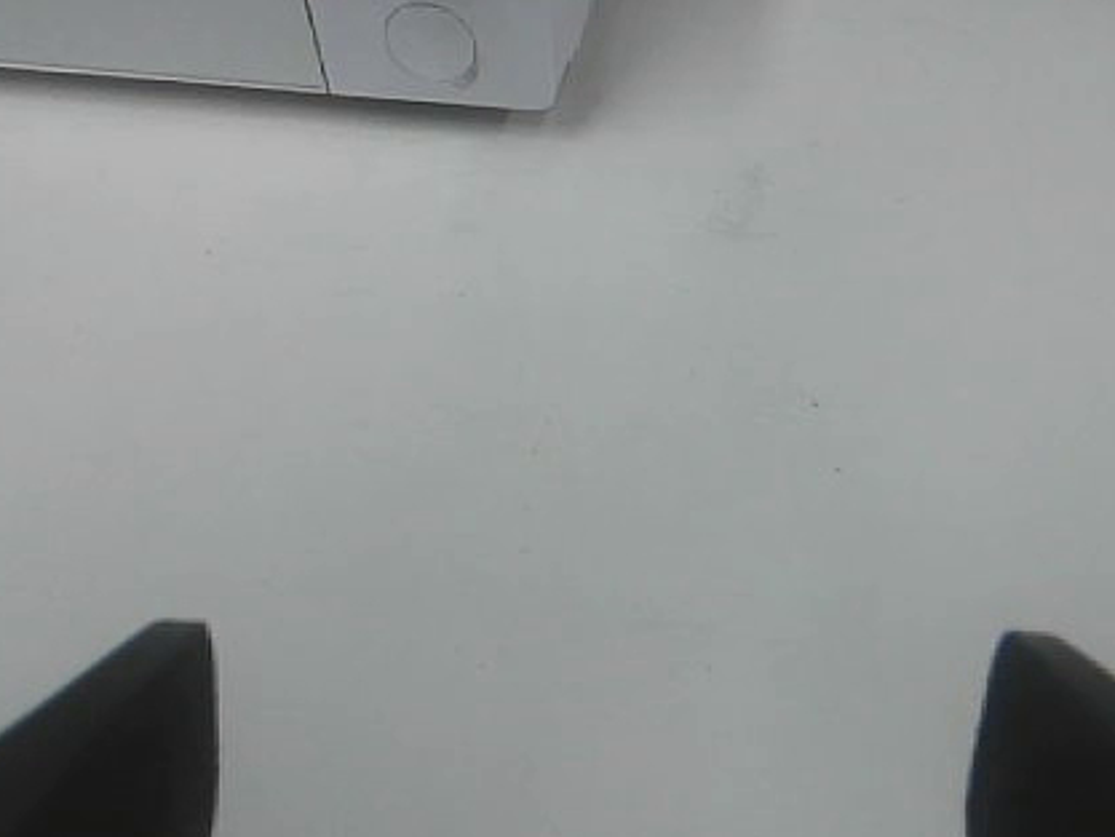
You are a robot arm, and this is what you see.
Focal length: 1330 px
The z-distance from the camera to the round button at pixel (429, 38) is 50.1 centimetres.
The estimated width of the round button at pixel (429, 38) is 3.4 centimetres.
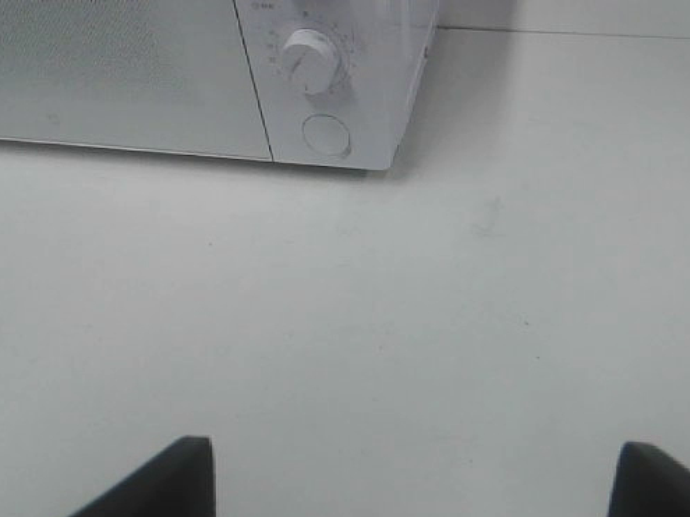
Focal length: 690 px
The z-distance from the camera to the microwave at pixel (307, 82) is 45.3 centimetres.
